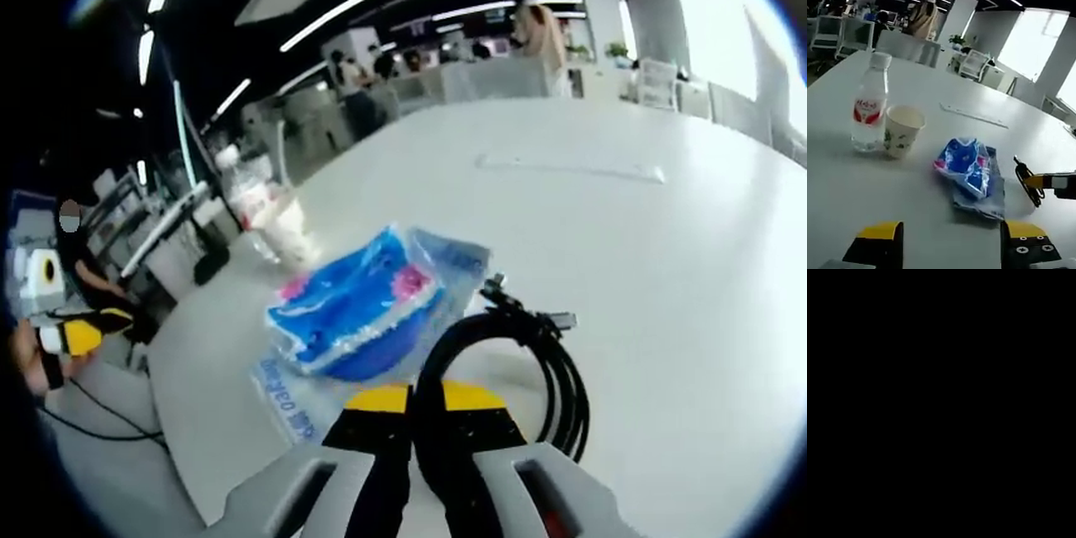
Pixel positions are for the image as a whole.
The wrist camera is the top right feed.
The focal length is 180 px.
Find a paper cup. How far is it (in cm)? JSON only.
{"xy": [903, 129], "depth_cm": 28.0}
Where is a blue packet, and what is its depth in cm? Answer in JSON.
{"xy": [968, 165], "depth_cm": 33.4}
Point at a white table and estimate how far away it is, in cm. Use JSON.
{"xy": [811, 197], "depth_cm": 18.6}
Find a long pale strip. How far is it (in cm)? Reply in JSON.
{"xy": [972, 115], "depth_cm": 65.1}
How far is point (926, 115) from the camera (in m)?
0.51
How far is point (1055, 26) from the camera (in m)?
2.58
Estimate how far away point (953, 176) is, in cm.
29.7
